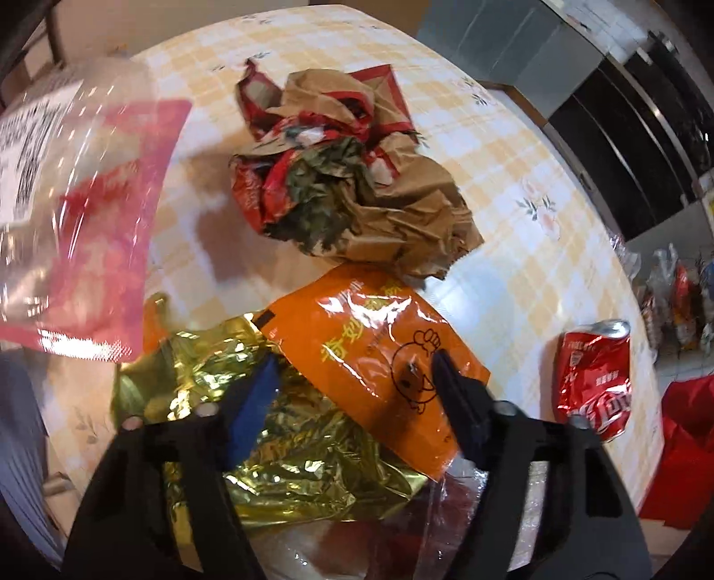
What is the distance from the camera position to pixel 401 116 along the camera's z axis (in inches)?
5.73

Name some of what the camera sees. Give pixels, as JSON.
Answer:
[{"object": "gold foil wrapper", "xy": [286, 451]}, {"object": "crushed red can", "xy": [596, 379]}, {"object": "orange snack bag", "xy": [379, 357]}]

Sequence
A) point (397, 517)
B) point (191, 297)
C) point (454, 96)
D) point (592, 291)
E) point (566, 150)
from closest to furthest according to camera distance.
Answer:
point (397, 517) → point (191, 297) → point (592, 291) → point (454, 96) → point (566, 150)

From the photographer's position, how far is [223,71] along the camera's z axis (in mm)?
187

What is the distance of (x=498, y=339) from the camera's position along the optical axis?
165 millimetres

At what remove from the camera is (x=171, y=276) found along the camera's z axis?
0.428ft

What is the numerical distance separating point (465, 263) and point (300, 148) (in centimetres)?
12.7

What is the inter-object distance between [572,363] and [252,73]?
27.9 centimetres

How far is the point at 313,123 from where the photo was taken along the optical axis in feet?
0.378

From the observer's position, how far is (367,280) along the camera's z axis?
129 mm

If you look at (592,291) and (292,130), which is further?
(592,291)

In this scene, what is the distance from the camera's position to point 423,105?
0.224 meters

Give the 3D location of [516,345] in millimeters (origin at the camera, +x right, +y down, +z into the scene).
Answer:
(113, 42, 168)

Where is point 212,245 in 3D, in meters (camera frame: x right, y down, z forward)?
(-0.083, -0.023, 0.141)

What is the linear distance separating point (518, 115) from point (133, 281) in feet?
6.132

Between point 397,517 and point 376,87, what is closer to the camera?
point 397,517

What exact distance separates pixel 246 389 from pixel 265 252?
8.7 centimetres

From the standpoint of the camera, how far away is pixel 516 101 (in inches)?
49.88
